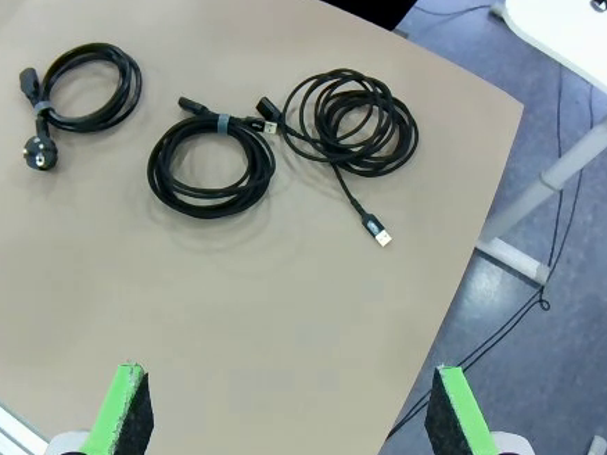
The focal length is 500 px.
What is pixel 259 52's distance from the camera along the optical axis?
0.576 meters

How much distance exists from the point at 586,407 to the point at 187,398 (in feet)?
4.593

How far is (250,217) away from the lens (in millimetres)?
506

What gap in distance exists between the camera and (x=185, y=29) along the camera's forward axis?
0.581 metres

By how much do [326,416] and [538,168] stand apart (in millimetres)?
1442

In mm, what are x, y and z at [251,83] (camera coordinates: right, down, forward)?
(-58, -165, 559)

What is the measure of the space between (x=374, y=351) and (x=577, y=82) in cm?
177.5

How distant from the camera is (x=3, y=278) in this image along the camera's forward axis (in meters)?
0.462

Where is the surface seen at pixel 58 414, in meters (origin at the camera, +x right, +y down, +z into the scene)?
(-0.236, 0.180, 0.423)

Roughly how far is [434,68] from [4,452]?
2.419 ft

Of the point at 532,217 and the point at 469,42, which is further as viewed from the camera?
the point at 469,42

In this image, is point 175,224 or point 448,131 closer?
point 175,224

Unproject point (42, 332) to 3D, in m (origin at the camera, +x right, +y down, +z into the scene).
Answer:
(-0.261, 0.104, 0.449)

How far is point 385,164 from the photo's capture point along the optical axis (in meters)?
0.528

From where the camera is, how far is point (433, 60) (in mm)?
592

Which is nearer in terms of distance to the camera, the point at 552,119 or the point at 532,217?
the point at 532,217

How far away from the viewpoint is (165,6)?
59.2 centimetres

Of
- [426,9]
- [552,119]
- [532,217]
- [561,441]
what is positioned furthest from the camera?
[426,9]

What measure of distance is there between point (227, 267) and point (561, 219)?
1412mm

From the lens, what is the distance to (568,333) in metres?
1.410

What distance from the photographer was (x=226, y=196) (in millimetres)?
492

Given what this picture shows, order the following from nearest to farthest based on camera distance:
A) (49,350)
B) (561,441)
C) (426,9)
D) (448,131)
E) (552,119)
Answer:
(49,350) < (448,131) < (561,441) < (552,119) < (426,9)

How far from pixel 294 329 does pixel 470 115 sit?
32.7 cm
